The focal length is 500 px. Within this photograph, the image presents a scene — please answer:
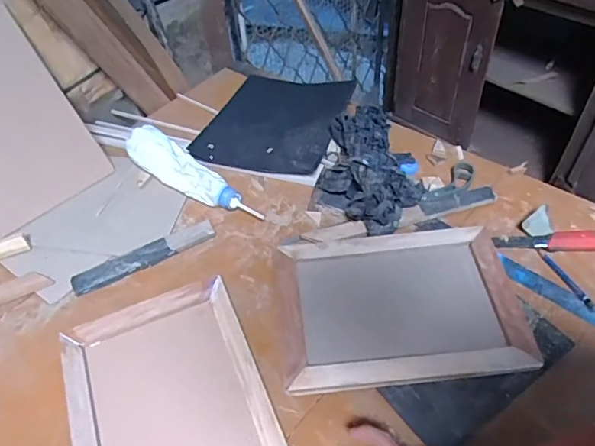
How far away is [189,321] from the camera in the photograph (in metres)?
0.631

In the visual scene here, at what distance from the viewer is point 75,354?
1.977 ft

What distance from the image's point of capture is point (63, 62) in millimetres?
849

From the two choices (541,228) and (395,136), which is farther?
(395,136)

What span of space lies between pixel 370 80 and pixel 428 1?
0.630 metres

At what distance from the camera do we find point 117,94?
91.9 centimetres

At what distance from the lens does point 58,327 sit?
63.9cm

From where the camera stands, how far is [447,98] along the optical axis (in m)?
1.622

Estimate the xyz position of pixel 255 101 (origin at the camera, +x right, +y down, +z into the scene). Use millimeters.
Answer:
(-80, -231, 940)

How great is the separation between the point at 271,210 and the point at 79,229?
290 millimetres

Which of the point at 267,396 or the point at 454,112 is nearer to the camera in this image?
the point at 267,396

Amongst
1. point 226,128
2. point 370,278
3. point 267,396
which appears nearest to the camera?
point 267,396

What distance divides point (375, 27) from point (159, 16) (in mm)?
1057

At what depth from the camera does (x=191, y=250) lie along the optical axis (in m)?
0.714

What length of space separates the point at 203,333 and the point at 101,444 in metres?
0.162

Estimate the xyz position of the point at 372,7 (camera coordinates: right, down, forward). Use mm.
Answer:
(265, -763, 1753)

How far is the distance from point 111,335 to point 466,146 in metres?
1.417

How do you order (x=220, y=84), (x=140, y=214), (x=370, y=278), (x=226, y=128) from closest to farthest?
(x=370, y=278) < (x=140, y=214) < (x=226, y=128) < (x=220, y=84)

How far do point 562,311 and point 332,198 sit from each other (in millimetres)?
343

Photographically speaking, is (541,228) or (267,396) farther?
(541,228)

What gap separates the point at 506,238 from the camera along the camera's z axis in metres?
0.686

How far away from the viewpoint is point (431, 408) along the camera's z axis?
21.71 inches

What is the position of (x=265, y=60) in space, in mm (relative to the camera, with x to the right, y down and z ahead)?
(-102, -516, 1576)
